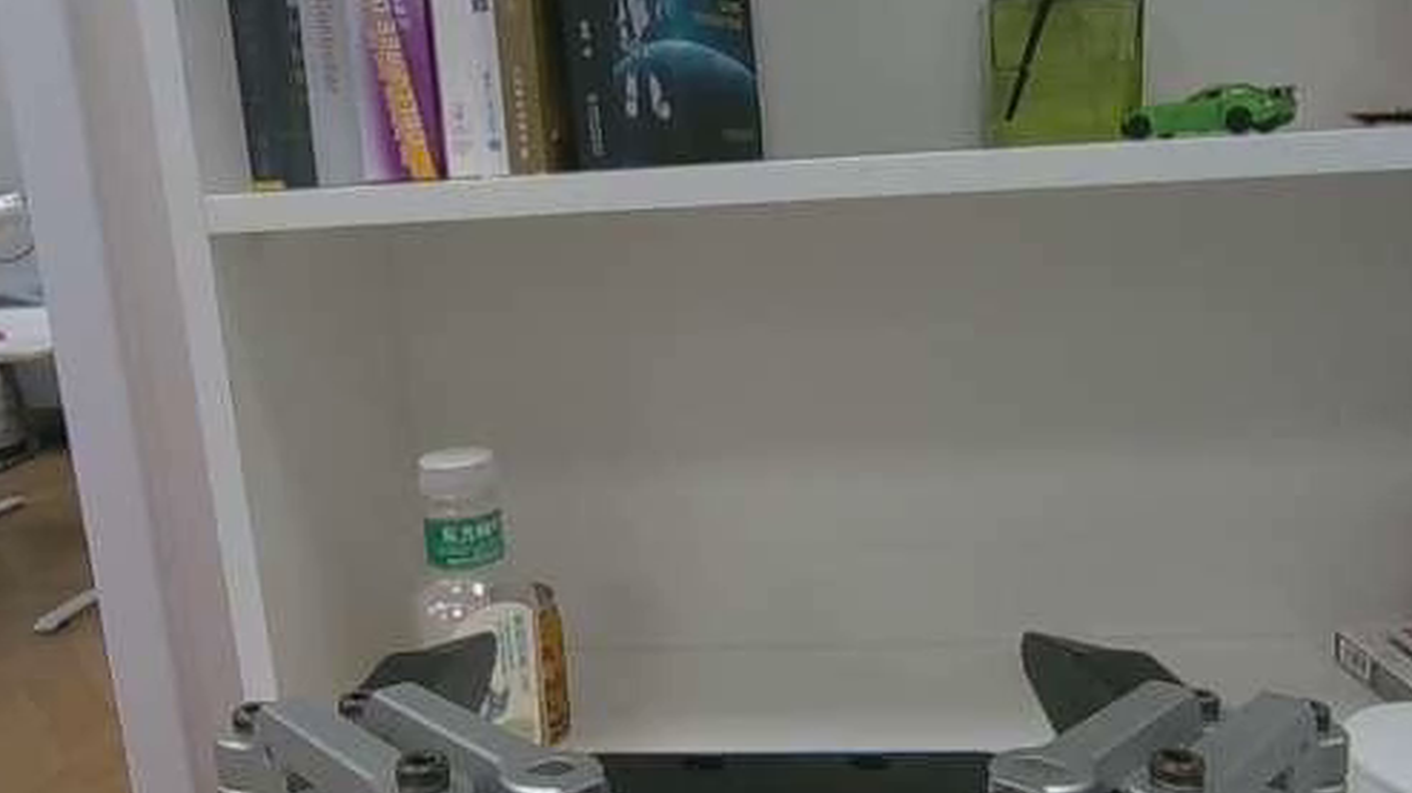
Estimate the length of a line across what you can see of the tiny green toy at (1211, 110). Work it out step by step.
True size ≈ 8.1 cm
Opposite edges: (1128, 115), (1297, 106)
Size in the image = √((1297 − 1128)² + (115 − 106)²) = 169 px
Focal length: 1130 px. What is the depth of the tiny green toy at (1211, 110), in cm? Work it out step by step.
Distance = focal length × true size / size in the image = 1130 × 8.1 / 169 = 54.2 cm
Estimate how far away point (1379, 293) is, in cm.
69.3
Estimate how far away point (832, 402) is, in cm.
73.3
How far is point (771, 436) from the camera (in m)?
0.74
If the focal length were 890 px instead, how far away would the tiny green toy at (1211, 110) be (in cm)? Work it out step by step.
Distance = focal length × true size / size in the image = 890 × 8.1 / 169 = 42.7 cm
